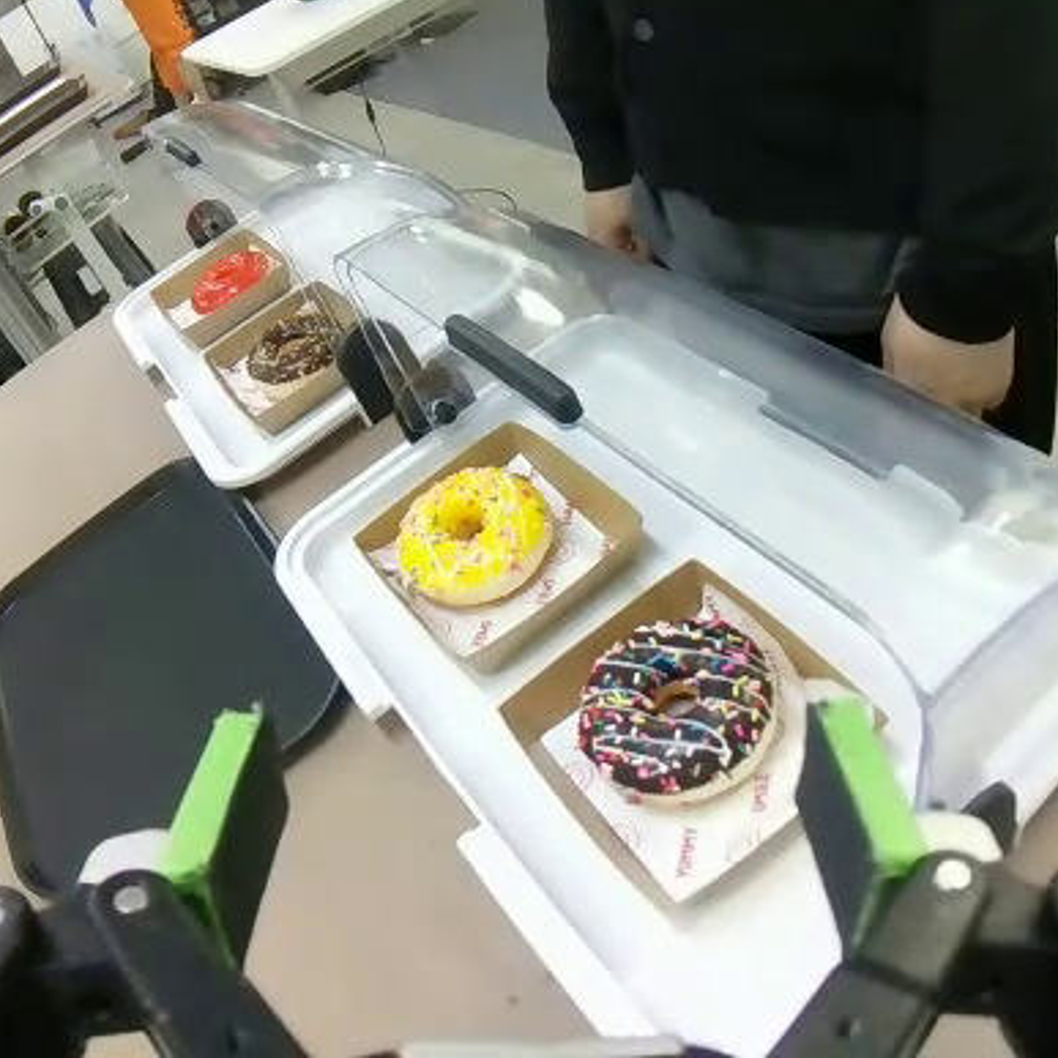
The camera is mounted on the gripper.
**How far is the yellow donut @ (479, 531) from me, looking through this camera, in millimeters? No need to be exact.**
592 millimetres.

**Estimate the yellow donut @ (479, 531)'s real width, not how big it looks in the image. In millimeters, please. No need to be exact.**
91 millimetres.

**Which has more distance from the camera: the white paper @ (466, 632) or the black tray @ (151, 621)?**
The black tray.

